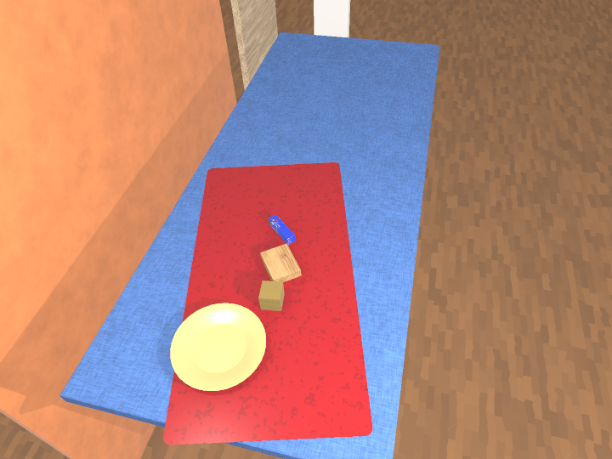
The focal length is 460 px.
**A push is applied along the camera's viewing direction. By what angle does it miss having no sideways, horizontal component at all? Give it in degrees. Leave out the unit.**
41

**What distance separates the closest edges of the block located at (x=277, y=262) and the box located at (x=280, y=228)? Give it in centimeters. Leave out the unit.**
1.1

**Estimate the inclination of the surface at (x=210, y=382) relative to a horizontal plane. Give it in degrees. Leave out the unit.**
18

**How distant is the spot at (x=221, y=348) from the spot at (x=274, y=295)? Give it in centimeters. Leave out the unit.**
13.2

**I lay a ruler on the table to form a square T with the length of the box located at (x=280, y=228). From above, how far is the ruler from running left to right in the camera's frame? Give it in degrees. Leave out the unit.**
33

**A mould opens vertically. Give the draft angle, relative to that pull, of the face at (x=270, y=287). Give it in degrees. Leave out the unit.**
90

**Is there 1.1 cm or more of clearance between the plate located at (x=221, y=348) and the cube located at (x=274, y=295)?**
Yes.

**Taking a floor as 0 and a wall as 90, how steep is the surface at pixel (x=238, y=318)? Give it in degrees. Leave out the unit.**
20

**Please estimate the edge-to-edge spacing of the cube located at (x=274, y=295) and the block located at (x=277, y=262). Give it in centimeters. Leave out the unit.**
1.6

